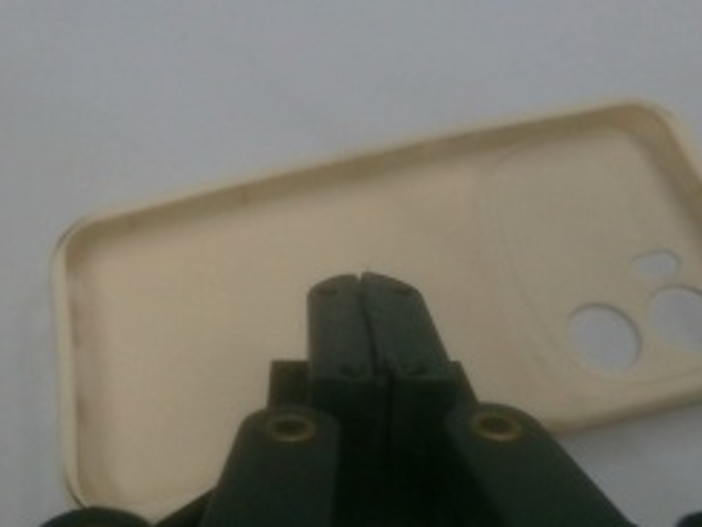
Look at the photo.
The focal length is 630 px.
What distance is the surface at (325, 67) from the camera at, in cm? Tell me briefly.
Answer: Roughly 19.9 cm from the viewpoint.
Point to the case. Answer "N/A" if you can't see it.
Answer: (442, 253)
